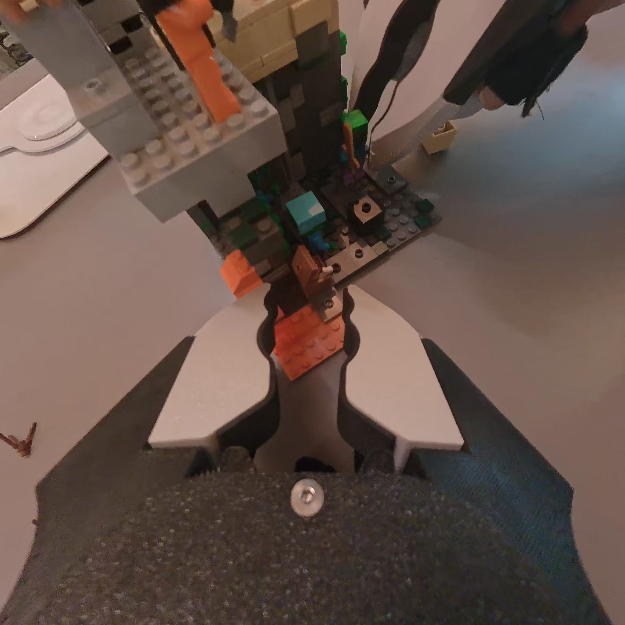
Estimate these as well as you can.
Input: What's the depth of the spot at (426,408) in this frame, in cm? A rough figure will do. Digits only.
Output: 7
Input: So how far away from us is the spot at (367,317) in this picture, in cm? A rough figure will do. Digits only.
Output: 10
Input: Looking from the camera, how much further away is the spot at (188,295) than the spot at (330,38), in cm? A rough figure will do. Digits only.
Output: 6
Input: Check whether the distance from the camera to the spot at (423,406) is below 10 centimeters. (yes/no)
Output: yes
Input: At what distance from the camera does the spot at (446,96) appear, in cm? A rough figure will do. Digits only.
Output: 11
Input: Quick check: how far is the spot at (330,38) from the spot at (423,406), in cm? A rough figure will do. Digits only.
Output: 16
